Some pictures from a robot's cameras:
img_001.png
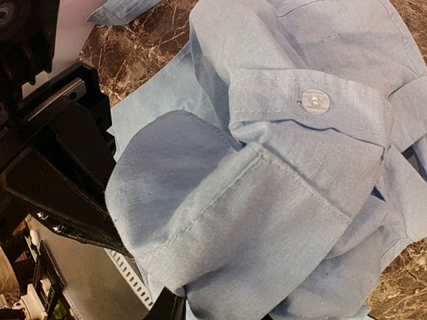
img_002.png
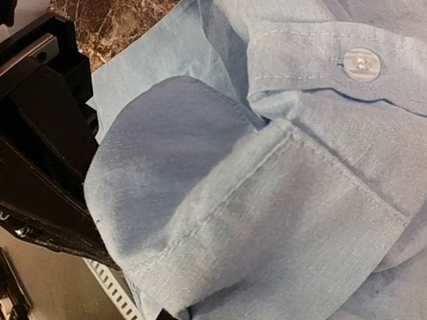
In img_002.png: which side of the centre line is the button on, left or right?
right
